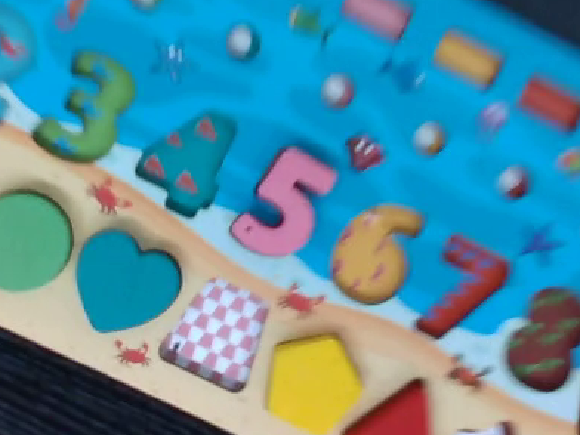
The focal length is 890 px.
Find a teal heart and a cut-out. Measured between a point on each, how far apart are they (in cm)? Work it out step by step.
Teal heart: at (127, 286), depth ≈ 31.8 cm
Cut-out: at (315, 385), depth ≈ 33.1 cm
Gap across the image ≈ 7.8 cm
Depth gap = 33.1 − 31.8 = 1.3 cm
Straight-line distance = √(gap across the image² + depth gap²) = √(7.8² + 1.3²) = 7.9 cm
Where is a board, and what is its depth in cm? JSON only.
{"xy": [154, 119], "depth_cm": 32.4}
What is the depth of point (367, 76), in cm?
33.5
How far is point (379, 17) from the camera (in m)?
0.336
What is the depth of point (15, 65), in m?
0.318
